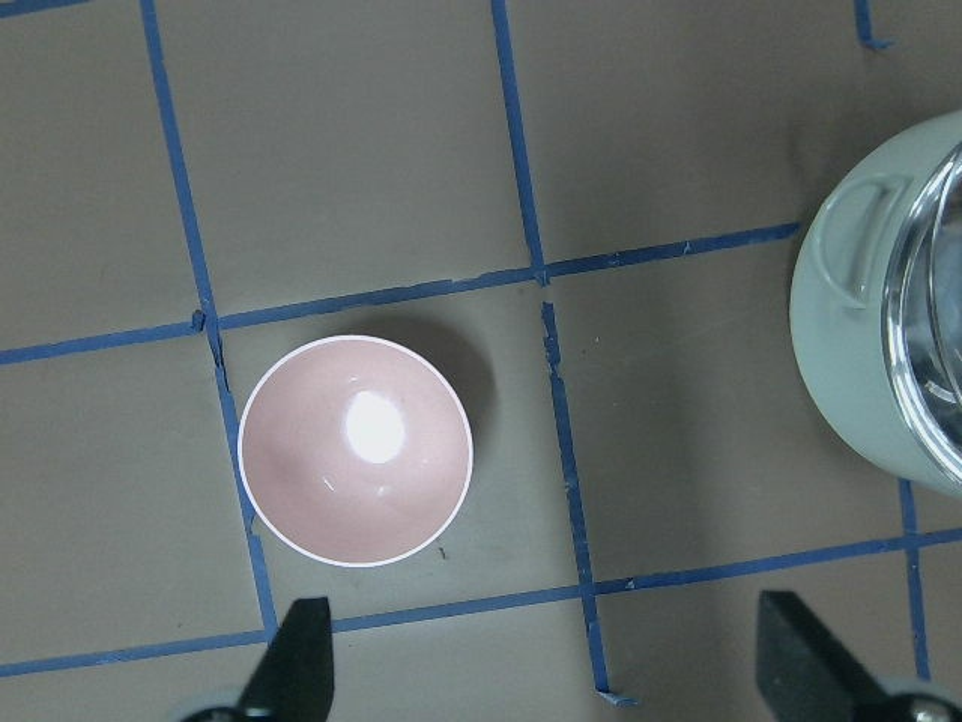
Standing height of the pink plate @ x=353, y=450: 5.1 cm
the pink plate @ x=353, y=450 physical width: 15.0 cm
